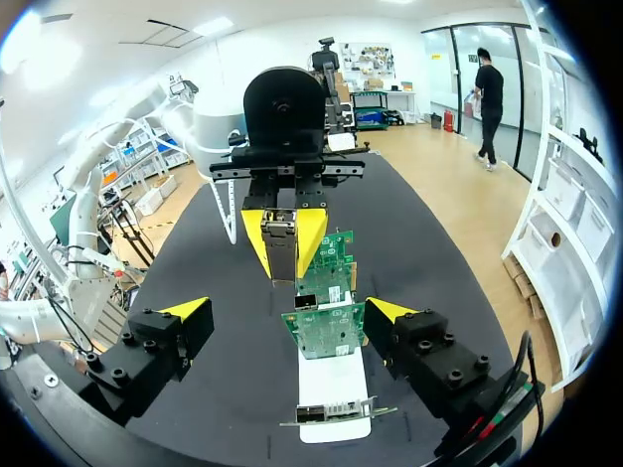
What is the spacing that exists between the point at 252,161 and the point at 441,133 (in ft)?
13.92

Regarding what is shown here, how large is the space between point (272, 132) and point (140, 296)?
0.45 meters

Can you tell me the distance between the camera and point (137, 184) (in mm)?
3693

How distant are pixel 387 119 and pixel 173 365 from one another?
4181 mm

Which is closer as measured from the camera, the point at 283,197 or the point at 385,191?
the point at 385,191

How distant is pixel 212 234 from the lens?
0.47 meters

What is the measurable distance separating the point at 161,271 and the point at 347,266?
1.380 feet

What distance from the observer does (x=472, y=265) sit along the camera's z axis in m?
1.08

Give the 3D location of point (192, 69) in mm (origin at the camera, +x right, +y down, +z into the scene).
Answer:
(-2139, -3059, 2498)

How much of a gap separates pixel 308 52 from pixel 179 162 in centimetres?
354.4

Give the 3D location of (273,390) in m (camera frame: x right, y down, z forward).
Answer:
(-0.042, 0.197, 0.204)

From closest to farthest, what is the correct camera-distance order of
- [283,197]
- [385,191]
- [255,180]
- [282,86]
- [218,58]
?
1. [282,86]
2. [255,180]
3. [385,191]
4. [283,197]
5. [218,58]

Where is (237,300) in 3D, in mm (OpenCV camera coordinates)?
(-120, 112, 320)

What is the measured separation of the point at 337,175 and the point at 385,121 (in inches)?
155.95

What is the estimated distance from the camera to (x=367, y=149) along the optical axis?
2.27m

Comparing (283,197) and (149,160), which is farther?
(149,160)

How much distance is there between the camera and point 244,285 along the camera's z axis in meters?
0.34

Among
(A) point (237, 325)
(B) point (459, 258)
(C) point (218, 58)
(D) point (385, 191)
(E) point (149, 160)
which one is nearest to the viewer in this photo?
(A) point (237, 325)

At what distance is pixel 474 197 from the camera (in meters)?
1.59

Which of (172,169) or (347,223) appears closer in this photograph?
(347,223)

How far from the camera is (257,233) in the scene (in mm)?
146

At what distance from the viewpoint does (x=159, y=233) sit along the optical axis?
195.5 centimetres

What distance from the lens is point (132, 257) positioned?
1690mm
